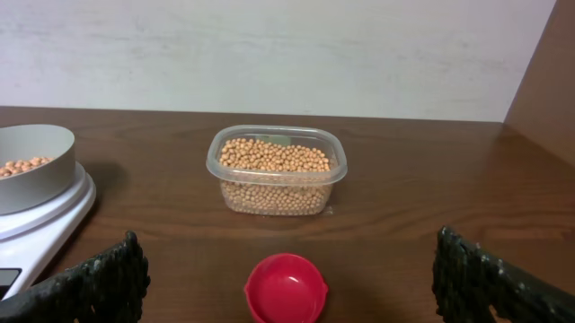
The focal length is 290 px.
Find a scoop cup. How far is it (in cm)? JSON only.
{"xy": [286, 289], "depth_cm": 25.1}
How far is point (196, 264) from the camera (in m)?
0.291
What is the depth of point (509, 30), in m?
0.569
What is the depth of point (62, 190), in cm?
30.1
